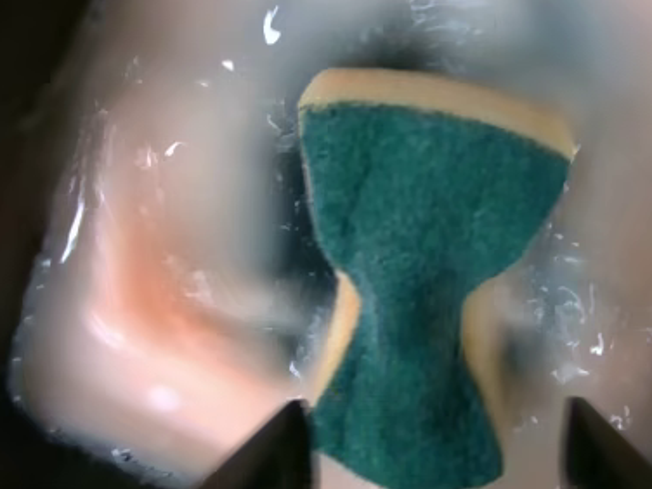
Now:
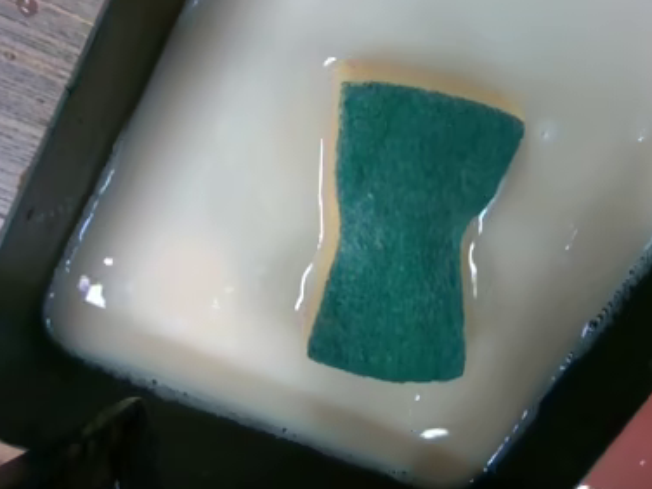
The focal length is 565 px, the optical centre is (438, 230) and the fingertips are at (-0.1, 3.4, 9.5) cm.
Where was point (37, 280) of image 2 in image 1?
out of view
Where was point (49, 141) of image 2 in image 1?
out of view
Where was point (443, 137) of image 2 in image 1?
[445, 178]
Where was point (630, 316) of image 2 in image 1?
out of view
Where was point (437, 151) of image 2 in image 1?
[438, 197]
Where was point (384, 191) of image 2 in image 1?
[368, 251]
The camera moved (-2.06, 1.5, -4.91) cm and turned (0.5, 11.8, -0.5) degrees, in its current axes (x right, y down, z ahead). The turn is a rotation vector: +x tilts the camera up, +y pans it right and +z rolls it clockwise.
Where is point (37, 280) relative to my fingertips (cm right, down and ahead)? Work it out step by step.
Same point in image 1: out of view, so can't triangulate
Depth by eye ~ 16.7 cm
Right of the camera = (x - centre x) * depth / focal length = (37 - 438) * 16.7 / 565 = -11.9 cm
Down from the camera = (y - centre y) * depth / focal length = (280 - 230) * 16.7 / 565 = 1.5 cm
Offset = (right, down, depth) - fingertips = (-11.9, 1.5, 16.7) - (-0.1, 3.4, 9.5) = (-11.8, -1.9, 7.2) cm
Would the fingertips close on that exact spot? no
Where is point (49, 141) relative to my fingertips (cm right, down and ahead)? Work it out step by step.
Same point in image 1: out of view, so can't triangulate
Depth by eye ~ 13.3 cm
Right of the camera = (x - centre x) * depth / focal length = (49 - 438) * 13.3 / 565 = -9.2 cm
Down from the camera = (y - centre y) * depth / focal length = (141 - 230) * 13.3 / 565 = -2.1 cm
Offset = (right, down, depth) - fingertips = (-9.2, -2.1, 13.3) - (-0.1, 3.4, 9.5) = (-9.1, -5.5, 3.8) cm
Would the fingertips close on that exact spot? no
